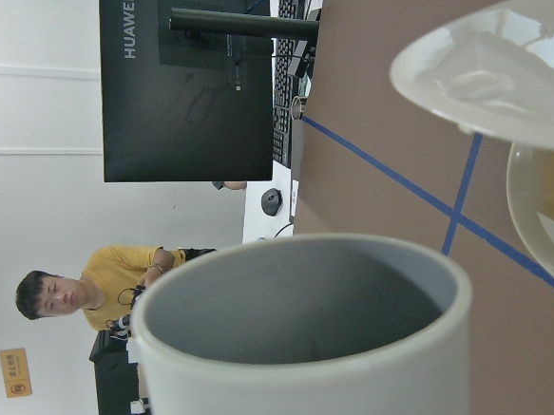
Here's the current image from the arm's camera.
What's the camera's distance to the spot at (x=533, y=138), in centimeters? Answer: Around 9 cm
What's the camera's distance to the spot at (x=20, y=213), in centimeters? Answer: Around 253 cm
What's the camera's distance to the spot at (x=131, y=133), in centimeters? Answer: Around 77 cm
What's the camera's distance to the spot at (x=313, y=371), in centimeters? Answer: Around 7 cm
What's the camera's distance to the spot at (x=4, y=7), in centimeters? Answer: Around 213 cm
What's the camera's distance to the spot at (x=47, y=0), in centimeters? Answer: Around 218 cm
